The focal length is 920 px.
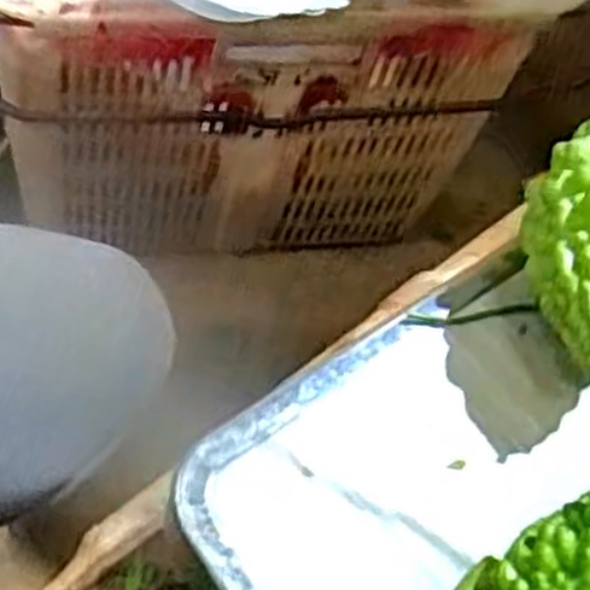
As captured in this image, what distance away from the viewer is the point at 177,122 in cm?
67.4

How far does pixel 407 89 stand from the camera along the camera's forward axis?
2.353 feet

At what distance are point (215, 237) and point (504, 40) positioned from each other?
0.317m

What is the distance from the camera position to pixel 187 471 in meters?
0.325

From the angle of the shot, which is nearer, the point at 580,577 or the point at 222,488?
the point at 580,577

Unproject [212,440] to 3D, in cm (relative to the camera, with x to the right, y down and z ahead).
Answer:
(-3.0, 5.1, 33.3)

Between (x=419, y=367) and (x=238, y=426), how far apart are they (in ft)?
0.249

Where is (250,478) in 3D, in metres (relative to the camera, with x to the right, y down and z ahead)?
(-0.017, 0.063, 0.334)

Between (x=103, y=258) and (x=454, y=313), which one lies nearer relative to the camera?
(x=454, y=313)

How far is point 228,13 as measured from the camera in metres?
0.528

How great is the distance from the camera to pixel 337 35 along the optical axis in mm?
633

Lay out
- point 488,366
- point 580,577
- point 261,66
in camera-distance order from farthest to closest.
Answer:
point 261,66
point 488,366
point 580,577

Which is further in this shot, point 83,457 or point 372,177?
point 372,177

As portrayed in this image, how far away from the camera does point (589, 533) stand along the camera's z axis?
0.271m

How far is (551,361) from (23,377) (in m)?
0.266

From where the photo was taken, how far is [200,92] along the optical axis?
0.667 metres

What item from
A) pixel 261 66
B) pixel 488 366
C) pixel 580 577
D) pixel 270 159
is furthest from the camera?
pixel 270 159

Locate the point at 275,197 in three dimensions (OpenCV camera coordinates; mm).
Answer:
(-17, -87, 817)

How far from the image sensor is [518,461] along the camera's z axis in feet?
1.167

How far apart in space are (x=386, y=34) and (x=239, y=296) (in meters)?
0.331

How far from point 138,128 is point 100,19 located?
12.2 centimetres

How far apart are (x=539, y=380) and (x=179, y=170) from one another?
1.427 feet

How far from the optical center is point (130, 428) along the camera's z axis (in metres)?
0.505
